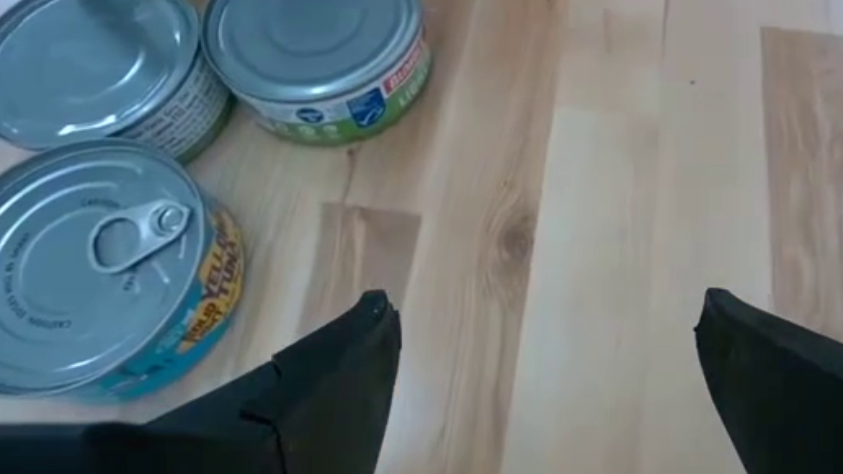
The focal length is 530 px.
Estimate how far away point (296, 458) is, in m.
0.063
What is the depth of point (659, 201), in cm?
20.1
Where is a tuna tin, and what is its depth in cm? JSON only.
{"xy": [107, 245], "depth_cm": 16.4}
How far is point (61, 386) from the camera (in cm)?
14.6
